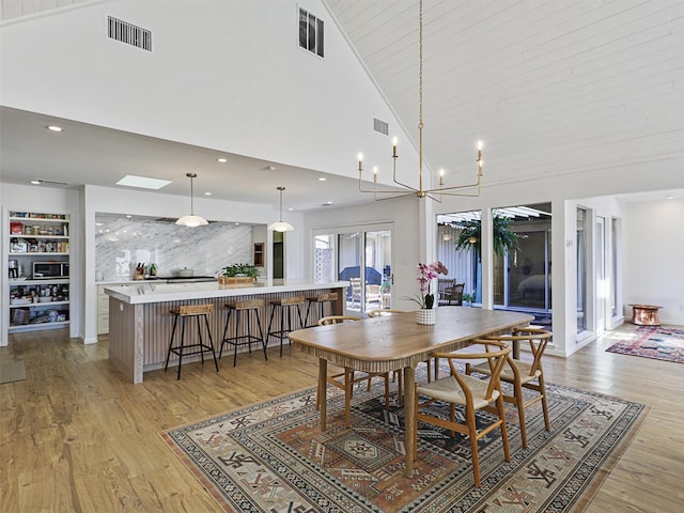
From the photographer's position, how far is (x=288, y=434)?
114 inches

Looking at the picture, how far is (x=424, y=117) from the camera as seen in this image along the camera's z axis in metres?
5.67

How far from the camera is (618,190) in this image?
15.2ft

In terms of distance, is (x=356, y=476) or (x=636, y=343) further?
(x=636, y=343)

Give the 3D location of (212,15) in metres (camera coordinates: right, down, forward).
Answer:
(-1.34, -2.48, 3.90)

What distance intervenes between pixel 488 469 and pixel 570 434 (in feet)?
3.06

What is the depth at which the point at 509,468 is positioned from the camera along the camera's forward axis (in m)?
2.42

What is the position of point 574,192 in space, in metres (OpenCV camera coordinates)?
(3.08, -0.84, 5.02)

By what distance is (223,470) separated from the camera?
240 centimetres

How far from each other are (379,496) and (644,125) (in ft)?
15.9

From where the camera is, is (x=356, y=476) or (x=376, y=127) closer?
(x=356, y=476)

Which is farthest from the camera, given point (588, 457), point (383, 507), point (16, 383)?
point (16, 383)

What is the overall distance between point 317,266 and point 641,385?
6467 mm

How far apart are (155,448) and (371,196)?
5.25m

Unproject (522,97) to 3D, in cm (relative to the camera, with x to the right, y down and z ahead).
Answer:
(226, -199, 475)

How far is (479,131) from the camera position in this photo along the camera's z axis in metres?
5.45

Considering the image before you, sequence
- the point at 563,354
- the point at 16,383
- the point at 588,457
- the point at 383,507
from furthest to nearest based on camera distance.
the point at 563,354 > the point at 16,383 > the point at 588,457 > the point at 383,507

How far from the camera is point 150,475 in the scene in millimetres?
2354

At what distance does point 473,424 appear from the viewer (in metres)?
2.28

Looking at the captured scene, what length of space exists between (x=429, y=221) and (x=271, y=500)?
525 cm

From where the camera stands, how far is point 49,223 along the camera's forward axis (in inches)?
265

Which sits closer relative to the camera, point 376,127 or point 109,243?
point 376,127

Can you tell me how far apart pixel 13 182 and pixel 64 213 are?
2.65 feet
